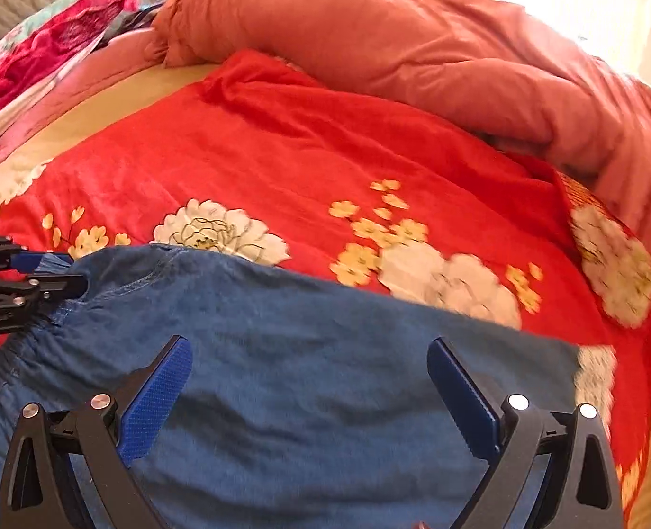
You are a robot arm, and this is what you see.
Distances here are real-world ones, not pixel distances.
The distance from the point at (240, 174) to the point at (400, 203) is 0.16 metres.
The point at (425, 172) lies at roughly 0.29 metres from the camera.
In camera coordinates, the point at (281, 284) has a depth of 0.18 metres.
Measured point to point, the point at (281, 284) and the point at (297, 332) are 0.03 metres apart.
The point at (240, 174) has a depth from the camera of 0.26 metres.
